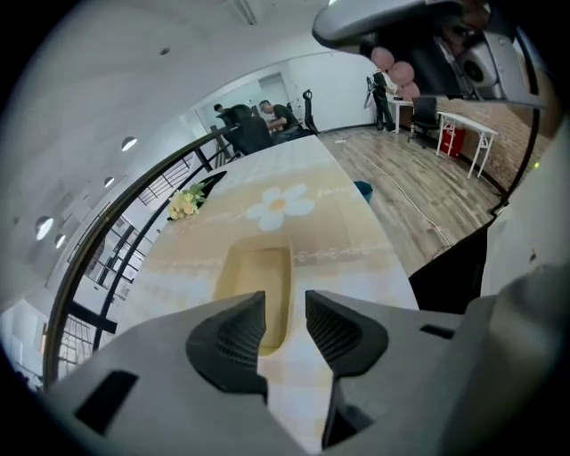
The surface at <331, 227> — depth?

The surface at <331, 227> sits about 242 mm away.

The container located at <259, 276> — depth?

The container located at <259, 276> sits about 224 mm away.

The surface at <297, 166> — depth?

The surface at <297, 166> sits about 465 mm away.

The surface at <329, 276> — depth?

The surface at <329, 276> sits about 185 mm away.

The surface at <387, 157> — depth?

The surface at <387, 157> sits about 1740 mm away.

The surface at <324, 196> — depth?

The surface at <324, 196> sits about 308 mm away.

